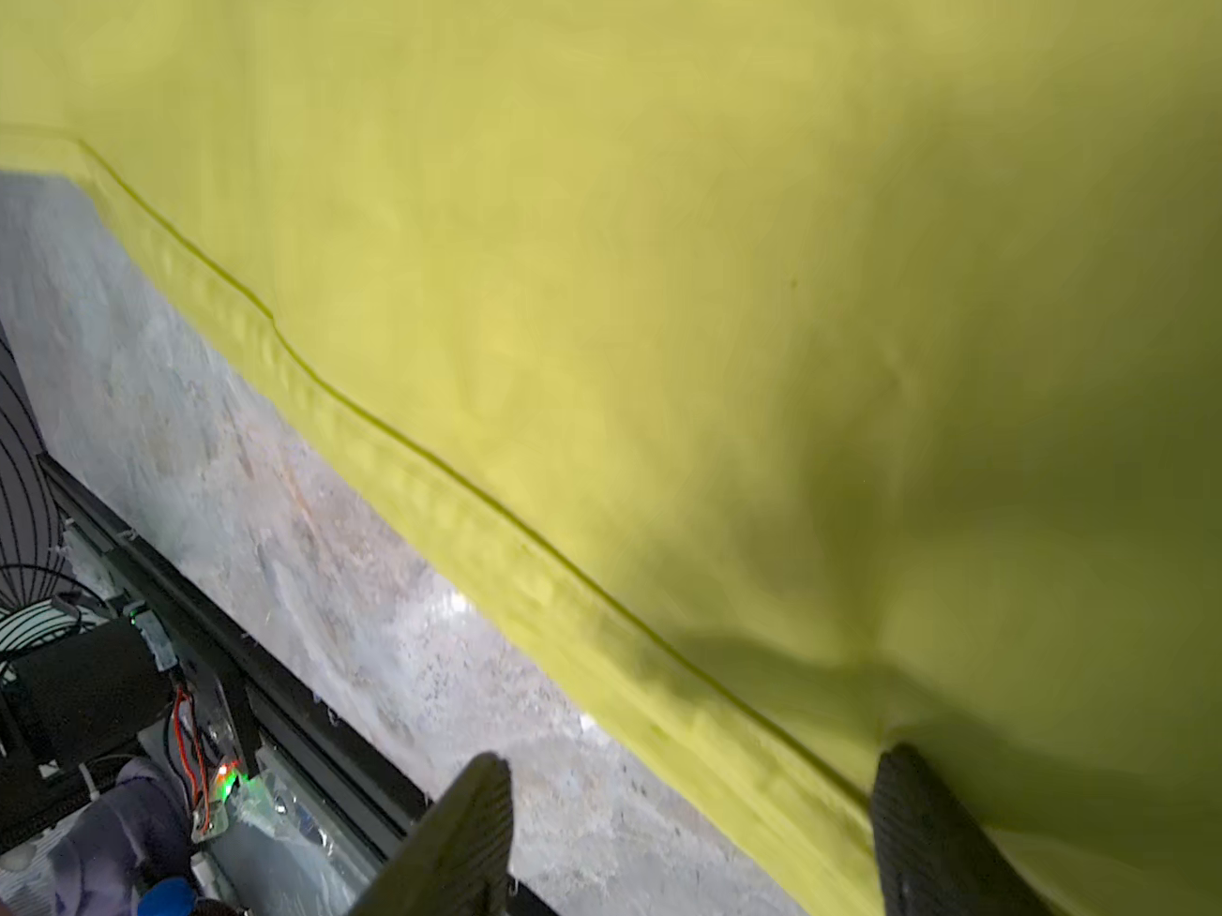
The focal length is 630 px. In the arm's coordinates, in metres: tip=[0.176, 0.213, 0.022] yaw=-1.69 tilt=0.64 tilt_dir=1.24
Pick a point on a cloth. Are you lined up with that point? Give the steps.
Cloth: pixel (834, 258)
Spot straight below the gripper: (752, 698)
Offset right in the picture: about 0.011 m
Offset up in the picture: about 0.072 m
Picture right, in the arm's axes = (cos(yaw), sin(yaw)) = (cos(-1.69), sin(-1.69)) = (-0.119, -0.993)
Picture up, in the arm's axes = (-sin(yaw), cos(yaw)) = (0.993, -0.119)
Move = offset right * picture right + offset up * picture up = 0.011 * (-0.119, -0.993) + 0.072 * (0.993, -0.119) = (0.070, -0.019) m
New position = tip + move = (0.176, 0.213) + (0.070, -0.019) = (0.246, 0.194) m
Length of the move = sqrt(0.070^2 + (-0.019)^2) = 0.073 m
Lined up (within 0.02 m)? 0.073 >= 0.02, so no
